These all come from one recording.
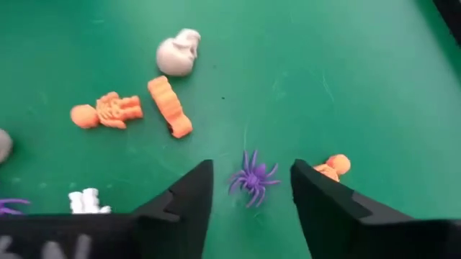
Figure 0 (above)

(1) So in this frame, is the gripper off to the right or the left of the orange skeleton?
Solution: Right.
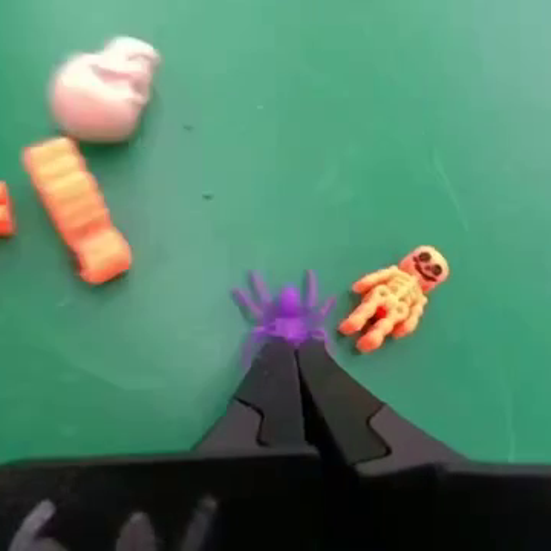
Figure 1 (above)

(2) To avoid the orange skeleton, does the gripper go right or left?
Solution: Left.
